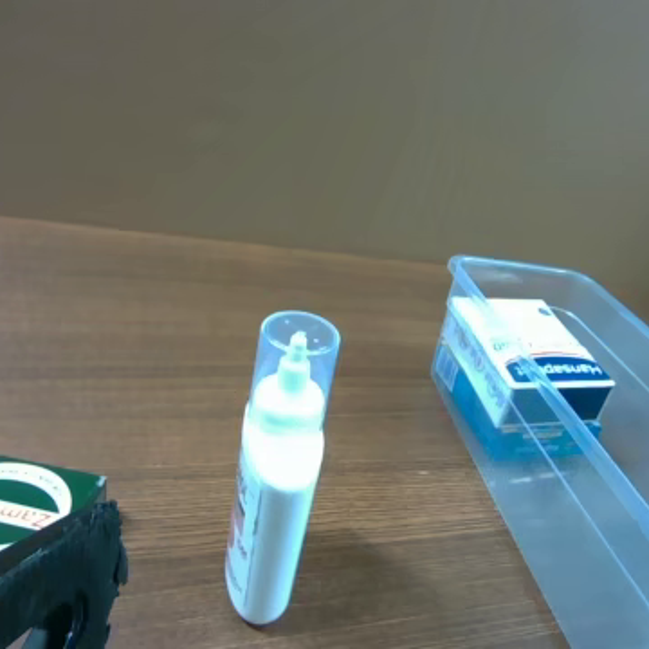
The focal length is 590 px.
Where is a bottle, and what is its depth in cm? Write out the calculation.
Pixel: (282, 444)
Edges: (240, 462), (317, 474)
Size in pixels = sqrt((317 - 240)^2 + (474 - 462)^2) = 78 px
Physical size ≈ 2.9 cm
Depth = focal length * physical size / size in pixels = 590 * 2.9 / 78 = 21.9 cm
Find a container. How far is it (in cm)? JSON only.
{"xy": [597, 505], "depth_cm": 27.2}
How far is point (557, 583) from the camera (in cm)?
30.3
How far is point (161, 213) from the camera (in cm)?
56.4
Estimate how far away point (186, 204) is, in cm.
56.6
